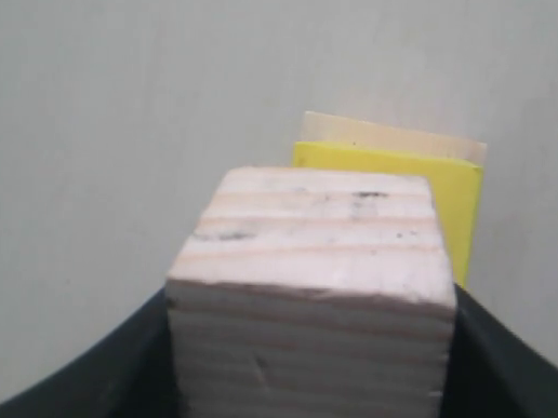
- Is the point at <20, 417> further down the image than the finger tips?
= yes
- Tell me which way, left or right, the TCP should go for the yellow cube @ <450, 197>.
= right
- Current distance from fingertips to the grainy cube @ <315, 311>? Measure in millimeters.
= 39
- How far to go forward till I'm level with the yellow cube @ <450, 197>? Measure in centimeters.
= 5.2
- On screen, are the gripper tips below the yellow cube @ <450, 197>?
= yes
